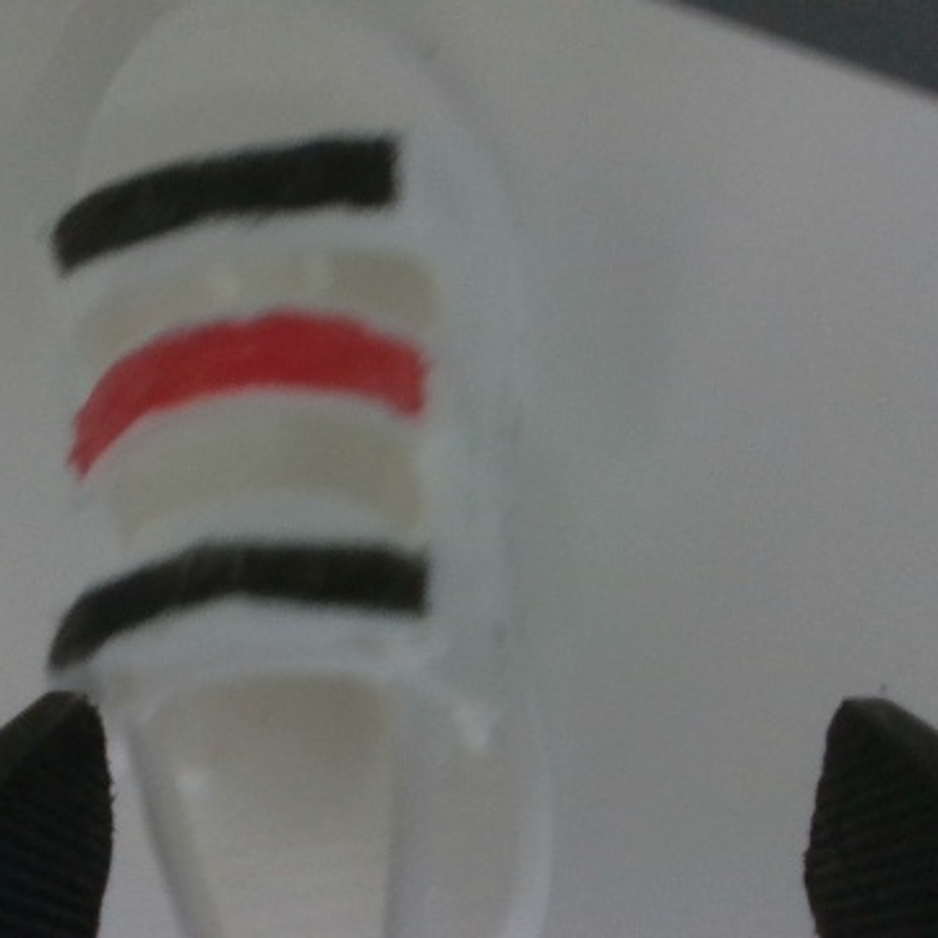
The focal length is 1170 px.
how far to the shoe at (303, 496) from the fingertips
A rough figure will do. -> 4 cm
